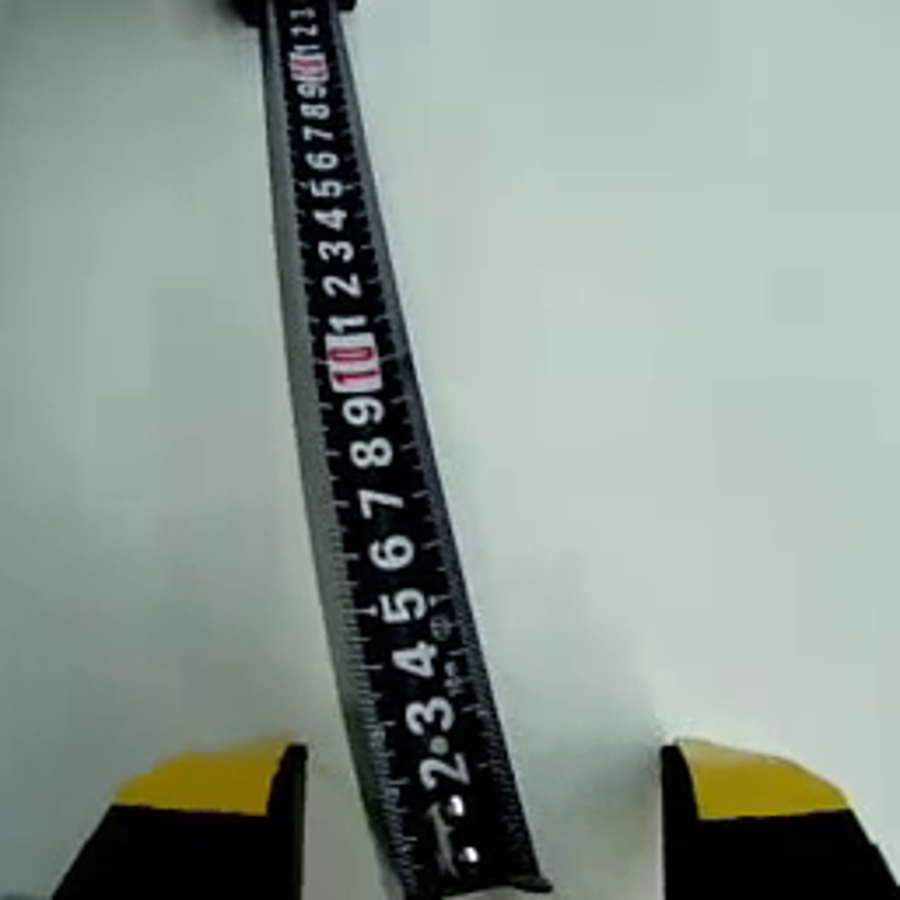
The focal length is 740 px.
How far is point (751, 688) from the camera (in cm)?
13.3
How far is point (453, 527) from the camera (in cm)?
13.6
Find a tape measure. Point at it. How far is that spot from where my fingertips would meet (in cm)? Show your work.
Where the fingertips would meet: pixel (481, 741), depth ≈ 12.5 cm
Tape measure: pixel (442, 800), depth ≈ 11.1 cm
Forward = object depth − fingertip depth = 11.1 − 12.5 = -1.4 cm
Right of the fingertips ≈ -0.7 cm
Down from the fingertips ≈ 0.4 cm
Distance = √(forward² + right² + down²) = √((-1.4)² + (-0.7)² + 0.4²) = 1.6 cm
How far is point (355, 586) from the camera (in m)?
0.128
